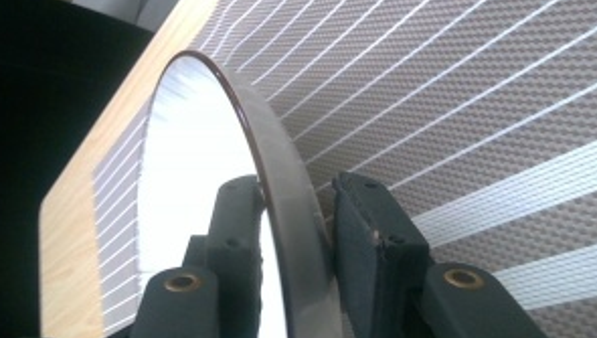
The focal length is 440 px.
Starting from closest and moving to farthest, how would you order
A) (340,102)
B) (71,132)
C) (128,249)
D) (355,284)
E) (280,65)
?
(355,284) < (340,102) < (280,65) < (128,249) < (71,132)

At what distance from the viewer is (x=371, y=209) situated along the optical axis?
0.086 meters

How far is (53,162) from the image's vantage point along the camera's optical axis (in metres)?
1.308

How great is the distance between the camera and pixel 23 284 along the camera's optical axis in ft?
3.790

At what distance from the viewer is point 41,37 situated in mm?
1222

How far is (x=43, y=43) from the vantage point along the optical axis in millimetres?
1231

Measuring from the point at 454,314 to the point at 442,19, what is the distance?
0.363 feet

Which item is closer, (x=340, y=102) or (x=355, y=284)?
(x=355, y=284)

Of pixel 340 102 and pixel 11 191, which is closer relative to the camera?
pixel 340 102

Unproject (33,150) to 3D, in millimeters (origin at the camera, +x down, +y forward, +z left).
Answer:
(-56, 1272, 812)

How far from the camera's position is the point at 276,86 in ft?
0.673

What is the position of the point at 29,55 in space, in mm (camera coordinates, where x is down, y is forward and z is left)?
(-333, 1219, 789)

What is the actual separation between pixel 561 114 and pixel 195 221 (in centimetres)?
16.1

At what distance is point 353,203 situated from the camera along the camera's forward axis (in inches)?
3.53

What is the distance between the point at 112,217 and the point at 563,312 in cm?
31.4

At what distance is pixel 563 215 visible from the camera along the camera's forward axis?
117 millimetres

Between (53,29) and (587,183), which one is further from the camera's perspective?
(53,29)

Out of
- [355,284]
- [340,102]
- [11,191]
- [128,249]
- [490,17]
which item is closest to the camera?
[355,284]

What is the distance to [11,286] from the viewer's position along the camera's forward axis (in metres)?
1.132

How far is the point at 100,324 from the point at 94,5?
1.883 m

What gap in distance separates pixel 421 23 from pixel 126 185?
253 mm

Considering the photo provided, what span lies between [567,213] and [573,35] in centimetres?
4.6

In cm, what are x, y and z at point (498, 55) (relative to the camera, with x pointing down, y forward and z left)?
(-3.2, 13.3, -5.7)
